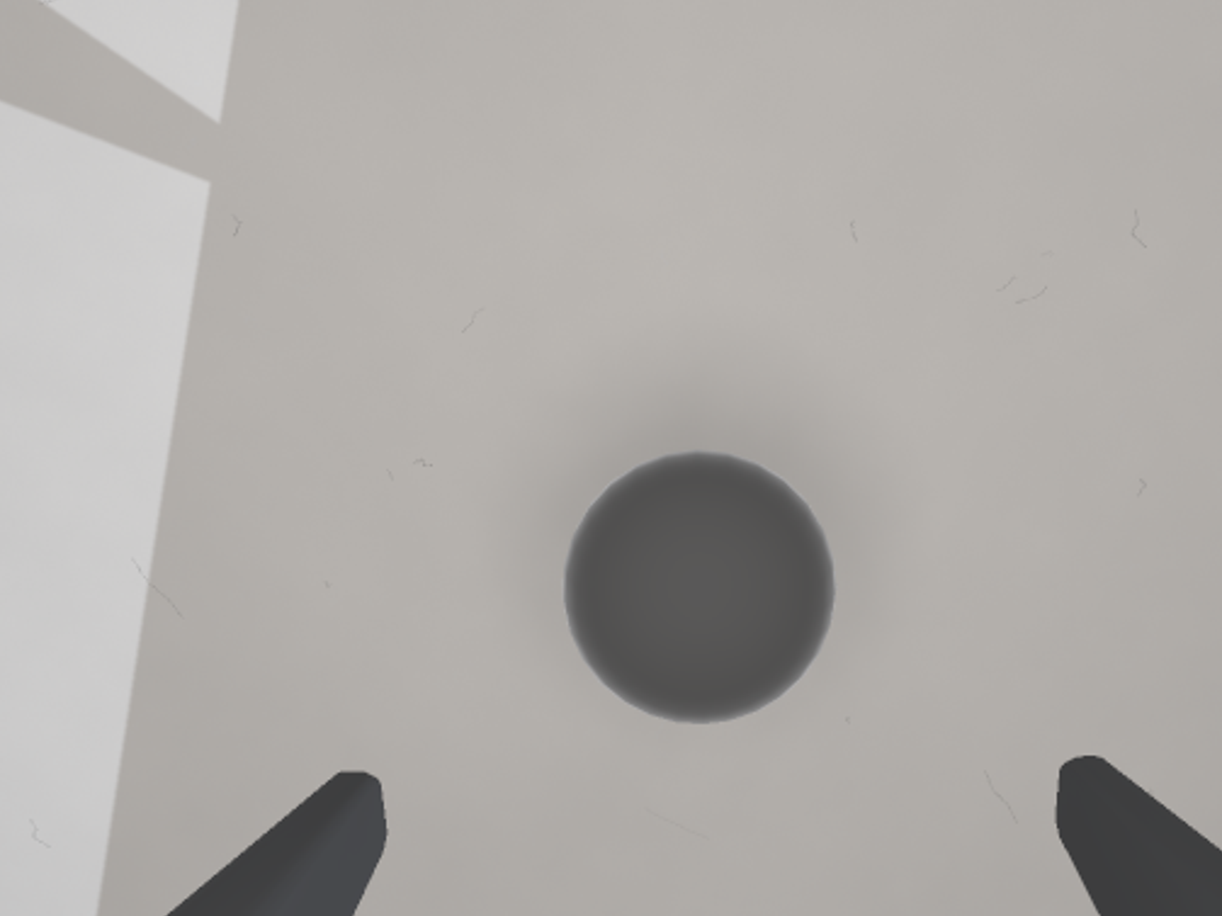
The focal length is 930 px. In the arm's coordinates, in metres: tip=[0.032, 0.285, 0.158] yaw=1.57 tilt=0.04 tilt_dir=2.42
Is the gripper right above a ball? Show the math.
Ball: at (698, 586)
Spot straight below the gripper: (707, 568)
Gap right in the picture ~ -0.002 m
Gap up in the picture ~ -0.004 m
Picture right, in the arm's axes = (cos(yaw), sin(yaw)) = (cos(1.57), sin(1.57)) = (0.001, 1.000)
Picture up, in the arm's axes = (-sin(yaw), cos(yaw)) = (-1.000, 0.001)
Move = gap right * picture right + gap up * picture up = -0.002 * (0.001, 1.000) + (-0.004) * (-1.000, 0.001) = (0.004, -0.002) m
Goal = tip + move = (0.032, 0.285) + (0.004, -0.002) = (0.036, 0.283) m
Distance to move = sqrt(0.004**2 + (-0.002)**2) = 0.004 m
Lined up (within 0.02 m)? 0.004 < 0.02, so yes
